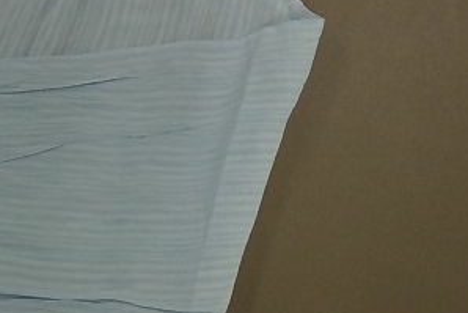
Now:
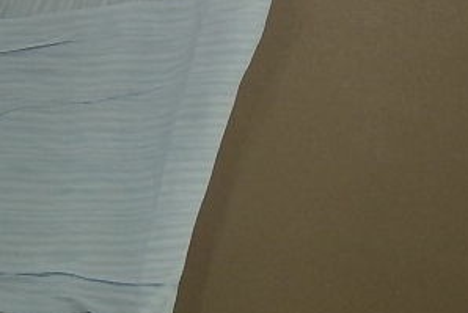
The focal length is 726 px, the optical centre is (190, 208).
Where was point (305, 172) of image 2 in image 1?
[348, 206]
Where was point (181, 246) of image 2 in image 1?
[229, 275]
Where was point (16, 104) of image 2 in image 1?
[74, 137]
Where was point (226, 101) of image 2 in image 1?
[274, 137]
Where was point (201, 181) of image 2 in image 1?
[249, 214]
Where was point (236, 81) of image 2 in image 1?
[284, 118]
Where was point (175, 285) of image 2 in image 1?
out of view
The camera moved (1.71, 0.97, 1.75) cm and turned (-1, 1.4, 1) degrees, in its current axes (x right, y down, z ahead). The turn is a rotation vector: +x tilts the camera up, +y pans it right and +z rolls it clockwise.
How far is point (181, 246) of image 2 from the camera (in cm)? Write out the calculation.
In image 1: (229, 275)
Lens distortion: small
Without the rotation = (229, 275) rotated by (1, -1.4, -1) degrees = (212, 262)
Disparity in x = 212 - 181 = 31 px
Pixels from centre = 212 - 190 = 22 px
Depth = (focal length * move right - pixels from centre * move ahead) / disparity = (726 * 1.71 - 22 * 1.75) / 31 = (1241.46 - 38.5) / 31 = 1202.96 / 31 = 38.8 cm
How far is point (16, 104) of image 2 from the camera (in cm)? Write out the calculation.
In image 1: (74, 137)
Lens distortion: small
Without the rotation = (74, 137) rotated by (1, -1.4, -1) degrees = (54, 126)
Disparity in x = 54 - 16 = 38 px
Pixels from centre = 54 - 190 = -136 px
Depth = (focal length * move right - pixels from centre * move ahead) / disparity = (726 * 1.71 - (-136) * 1.75) / 38 = (1241.46 - (-238)) / 38 = 1479.46 / 38 = 38.9 cm
